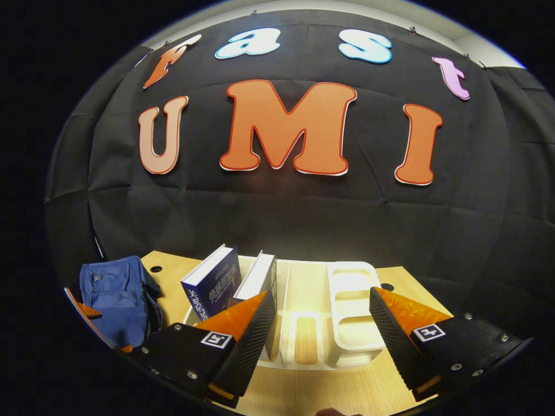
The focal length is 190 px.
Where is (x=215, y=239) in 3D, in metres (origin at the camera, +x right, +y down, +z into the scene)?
(-0.223, 0.123, 0.633)

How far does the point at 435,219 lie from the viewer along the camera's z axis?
469 millimetres

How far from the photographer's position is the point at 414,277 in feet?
1.830

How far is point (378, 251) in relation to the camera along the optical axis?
0.546 meters

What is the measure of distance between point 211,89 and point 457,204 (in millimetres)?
943

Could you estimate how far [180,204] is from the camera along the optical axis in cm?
60.5

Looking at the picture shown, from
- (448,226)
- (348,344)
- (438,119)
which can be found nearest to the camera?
(348,344)

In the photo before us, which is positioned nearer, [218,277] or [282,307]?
[218,277]

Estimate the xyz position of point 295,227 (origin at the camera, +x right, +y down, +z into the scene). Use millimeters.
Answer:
(54, 67, 562)

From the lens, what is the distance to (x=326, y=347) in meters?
0.264

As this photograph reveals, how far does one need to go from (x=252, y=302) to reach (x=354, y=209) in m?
0.458

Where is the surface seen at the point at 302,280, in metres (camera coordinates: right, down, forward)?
(0.051, 0.185, 0.388)

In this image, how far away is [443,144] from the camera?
38.3 centimetres

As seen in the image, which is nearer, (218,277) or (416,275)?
(218,277)

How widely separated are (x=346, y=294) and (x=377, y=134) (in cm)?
45.8

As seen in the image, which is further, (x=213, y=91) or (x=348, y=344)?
(x=213, y=91)

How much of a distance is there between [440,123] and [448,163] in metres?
0.160

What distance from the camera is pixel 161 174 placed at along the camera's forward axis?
58.2cm

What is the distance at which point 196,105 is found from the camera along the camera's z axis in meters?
0.468

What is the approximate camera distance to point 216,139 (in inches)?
19.63

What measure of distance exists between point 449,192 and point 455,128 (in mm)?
267

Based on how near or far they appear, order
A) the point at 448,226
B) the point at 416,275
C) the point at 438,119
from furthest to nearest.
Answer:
the point at 416,275 → the point at 448,226 → the point at 438,119

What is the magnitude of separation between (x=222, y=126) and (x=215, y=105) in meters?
0.089
